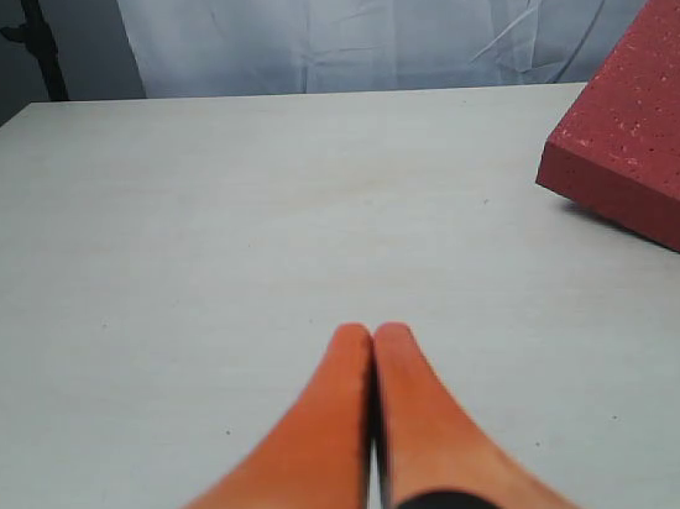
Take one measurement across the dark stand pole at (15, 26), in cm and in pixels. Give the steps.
True span ≈ 5.2 cm
Edges: (0, 32), (43, 17)
Apparent span = √((43 - 0)² + (32 - 17)²) = 46 px
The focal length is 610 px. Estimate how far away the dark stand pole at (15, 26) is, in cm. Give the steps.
Distance = focal length × true span / apparent span = 610 × 5.2 / 46 = 69.0 cm
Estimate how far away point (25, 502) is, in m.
0.284
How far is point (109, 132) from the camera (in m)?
0.616
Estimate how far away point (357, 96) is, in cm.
66.2
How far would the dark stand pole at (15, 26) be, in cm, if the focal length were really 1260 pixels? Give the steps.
Distance = focal length × true span / apparent span = 1260 × 5.2 / 46 = 142.4 cm
